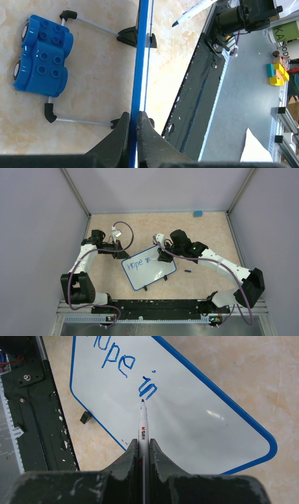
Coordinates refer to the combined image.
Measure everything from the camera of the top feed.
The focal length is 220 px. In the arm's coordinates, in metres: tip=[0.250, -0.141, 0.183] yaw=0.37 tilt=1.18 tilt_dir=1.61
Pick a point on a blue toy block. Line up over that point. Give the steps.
Blue toy block: at (42, 56)
Where the gripper would land: (52, 124)
Gap right in the image ≈ -0.029 m
Gap up in the image ≈ 0.075 m
Image right, in the arm's axes = (cos(yaw), sin(yaw)) = (cos(0.37), sin(0.37)) = (0.932, 0.362)
Image up, in the arm's axes = (-sin(yaw), cos(yaw)) = (-0.362, 0.932)
Move = gap right × image right + gap up × image up = -0.029 × (0.932, 0.362) + 0.075 × (-0.362, 0.932) = (-0.054, 0.059) m
Goal = tip + move = (0.250, -0.141) + (-0.054, 0.059) = (0.196, -0.082) m
Distance to move = √((-0.054)² + 0.059²) = 0.080 m
Lined up to begin with (within 0.02 m)? 0.080 ≥ 0.02, so no
